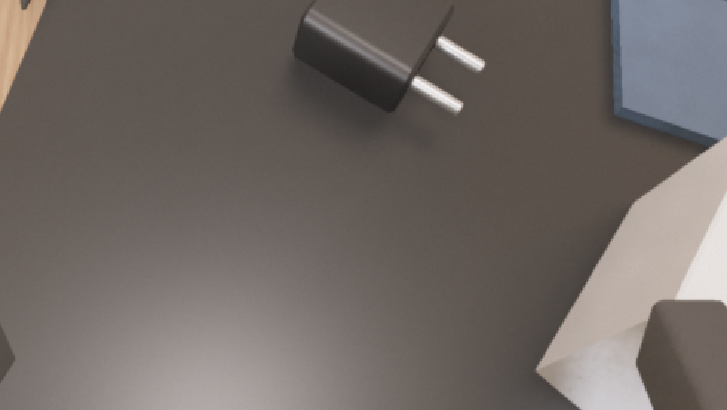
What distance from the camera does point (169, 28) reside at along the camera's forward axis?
0.641 ft

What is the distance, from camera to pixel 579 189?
0.691 ft

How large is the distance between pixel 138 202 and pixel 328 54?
0.07m

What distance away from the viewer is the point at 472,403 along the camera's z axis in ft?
0.56

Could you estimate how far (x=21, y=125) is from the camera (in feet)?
0.56

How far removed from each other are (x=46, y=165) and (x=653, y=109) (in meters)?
0.19

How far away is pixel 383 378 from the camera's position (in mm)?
167

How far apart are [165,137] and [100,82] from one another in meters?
0.02

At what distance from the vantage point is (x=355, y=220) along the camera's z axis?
18.4 centimetres

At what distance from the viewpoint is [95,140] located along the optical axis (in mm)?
175

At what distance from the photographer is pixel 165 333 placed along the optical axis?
0.520ft

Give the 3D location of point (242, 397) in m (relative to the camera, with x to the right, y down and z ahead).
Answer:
(-0.028, 0.045, 0.157)

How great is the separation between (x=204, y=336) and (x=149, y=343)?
0.01 m

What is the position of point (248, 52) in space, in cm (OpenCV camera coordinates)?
(-3.3, -4.4, 19.9)

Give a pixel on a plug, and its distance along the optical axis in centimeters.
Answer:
(379, 33), 18.8 centimeters

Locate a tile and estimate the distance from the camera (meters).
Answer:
(689, 58), 0.246 meters
